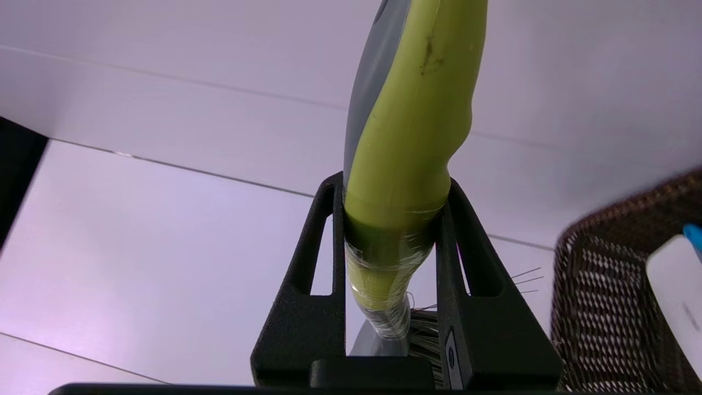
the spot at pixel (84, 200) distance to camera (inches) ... 26.4
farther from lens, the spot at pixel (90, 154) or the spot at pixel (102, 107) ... spot at pixel (90, 154)
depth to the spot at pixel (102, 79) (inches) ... 14.9
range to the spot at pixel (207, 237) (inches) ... 25.1
